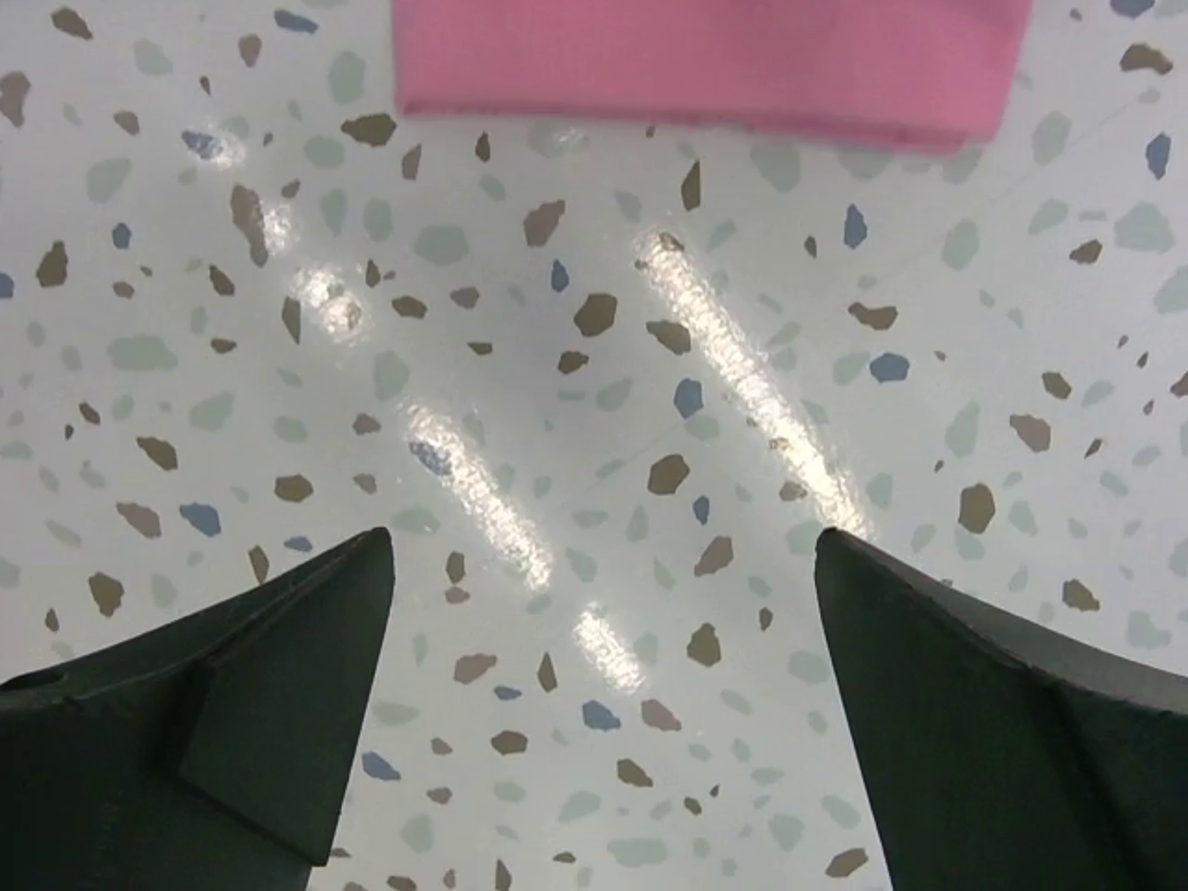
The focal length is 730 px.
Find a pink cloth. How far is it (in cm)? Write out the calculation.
Pixel: (893, 73)
Edges: (398, 75), (1010, 75)
Span in the image = 1010 - 398 = 612 px
Actual span ≈ 22.9 cm
Depth = focal length × actual span / span in the image = 730 × 22.9 / 612 = 27.3 cm
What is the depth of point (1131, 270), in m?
0.284
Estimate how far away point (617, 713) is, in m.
0.322
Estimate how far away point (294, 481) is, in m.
0.303
